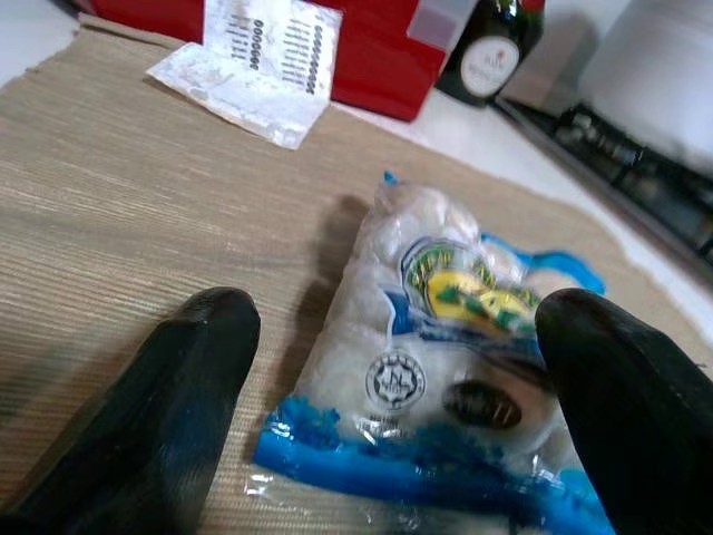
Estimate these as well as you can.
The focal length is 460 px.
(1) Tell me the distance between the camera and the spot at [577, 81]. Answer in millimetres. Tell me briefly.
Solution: That's 445 mm.
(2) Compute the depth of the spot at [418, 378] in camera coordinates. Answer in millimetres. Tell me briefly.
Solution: 100 mm or so.
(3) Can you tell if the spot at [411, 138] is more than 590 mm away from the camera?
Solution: no
